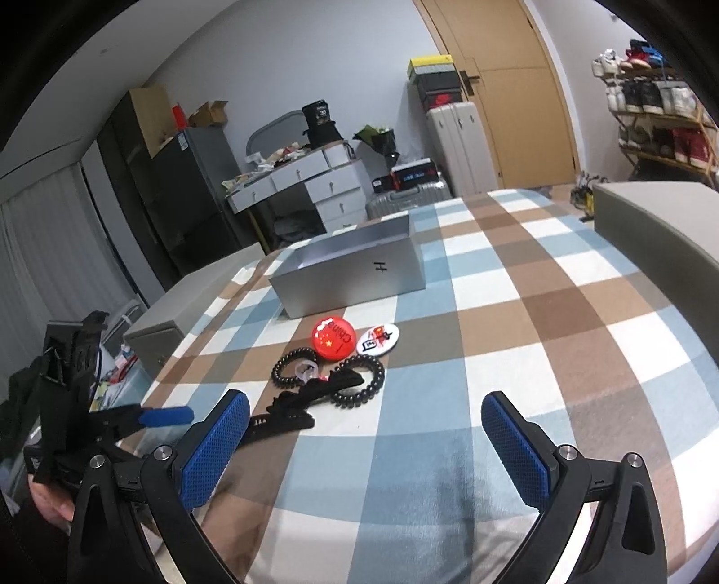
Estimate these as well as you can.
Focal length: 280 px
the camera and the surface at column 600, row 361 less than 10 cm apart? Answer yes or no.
no
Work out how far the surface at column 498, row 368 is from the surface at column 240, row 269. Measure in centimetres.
63.3 cm
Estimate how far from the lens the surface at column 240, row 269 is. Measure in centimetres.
64.0 cm
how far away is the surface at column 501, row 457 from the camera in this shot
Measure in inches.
3.4 in
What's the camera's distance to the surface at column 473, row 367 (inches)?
7.6 in
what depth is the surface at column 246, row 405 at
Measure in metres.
0.103 m
